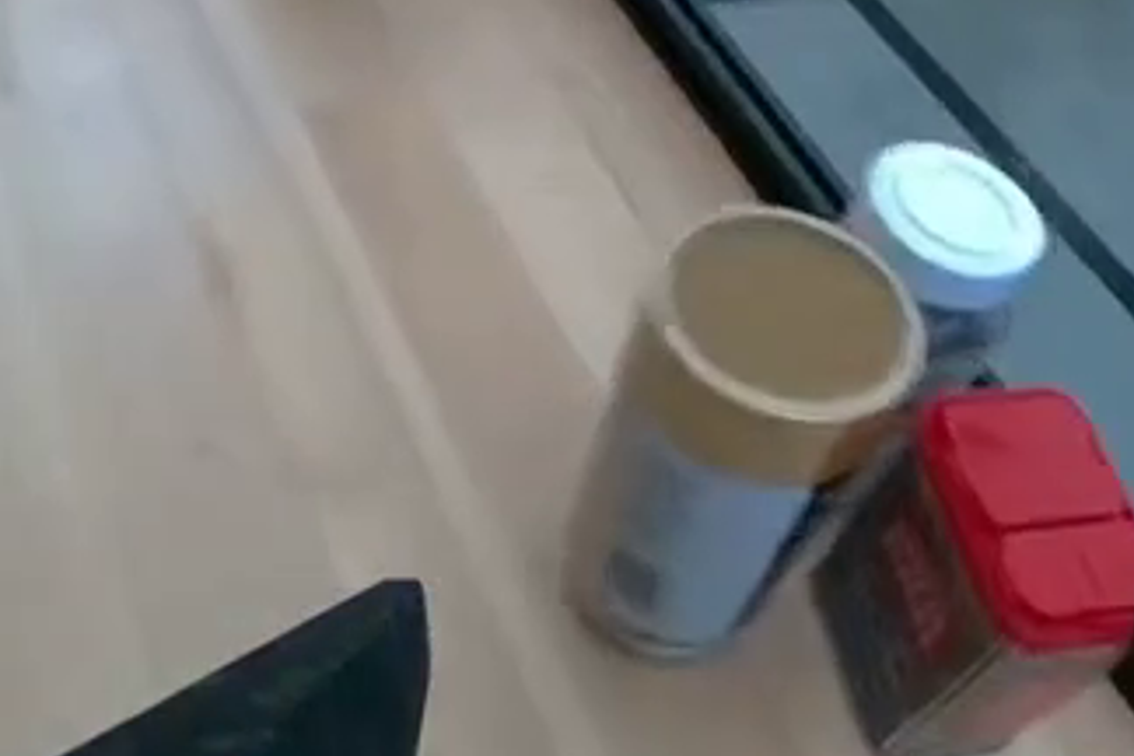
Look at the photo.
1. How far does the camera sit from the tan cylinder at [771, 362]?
236mm
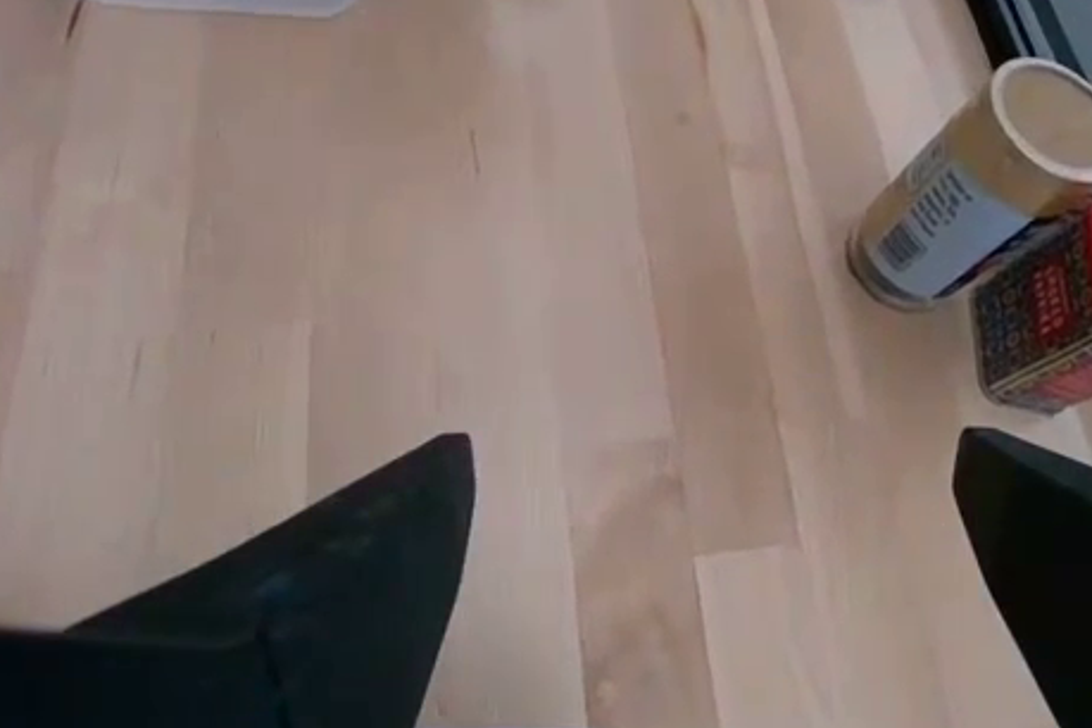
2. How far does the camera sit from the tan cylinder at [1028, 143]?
292mm
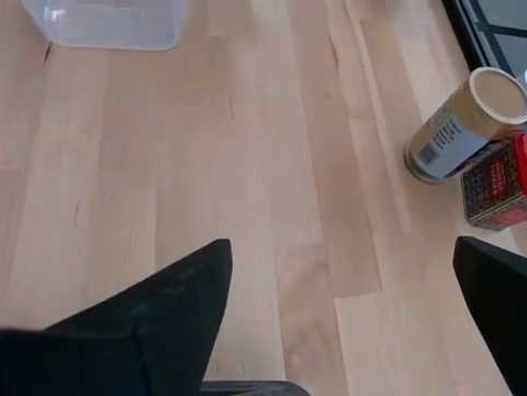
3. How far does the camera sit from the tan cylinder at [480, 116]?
285mm
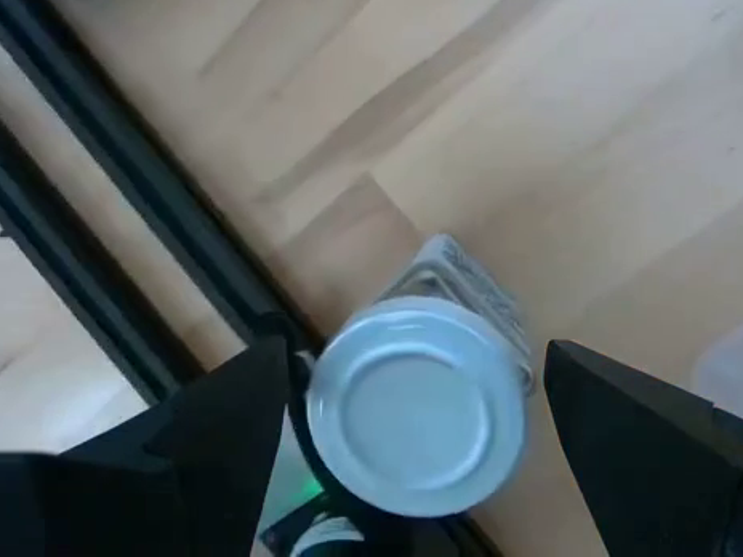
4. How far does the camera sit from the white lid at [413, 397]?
103mm
